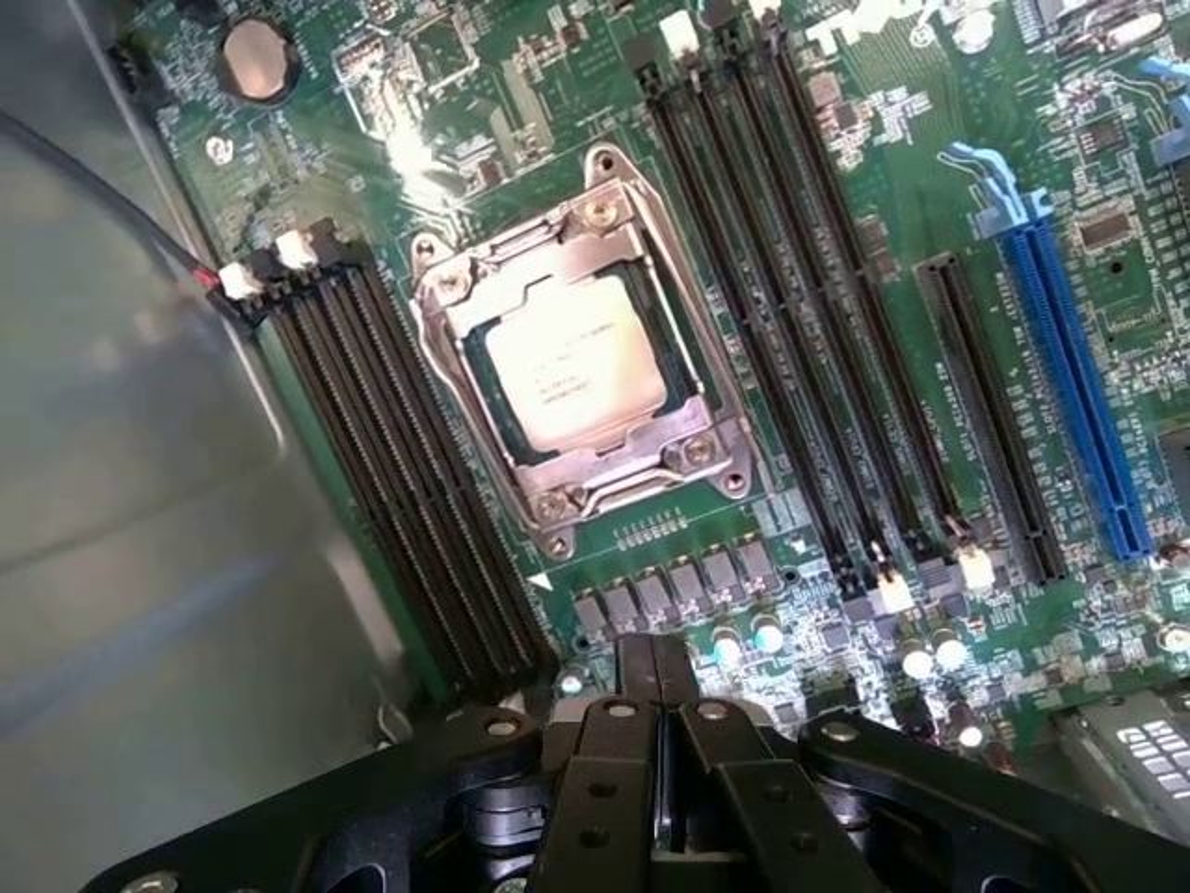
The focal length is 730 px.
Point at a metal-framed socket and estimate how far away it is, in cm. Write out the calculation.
Pixel: (579, 488)
Opposite edges: (458, 405), (705, 307)
Span in the image = sqrt((705 - 458)**2 + (405 - 307)**2) = 266 px
True span ~ 7.6 cm
Distance from the camera = focal length * true span / span in the image = 730 * 7.6 / 266 = 20.9 cm
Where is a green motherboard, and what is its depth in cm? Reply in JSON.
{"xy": [781, 560], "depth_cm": 21.0}
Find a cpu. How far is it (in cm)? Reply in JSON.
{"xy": [568, 359], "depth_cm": 20.1}
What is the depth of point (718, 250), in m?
0.19
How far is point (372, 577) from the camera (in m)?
0.24
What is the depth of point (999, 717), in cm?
20.9
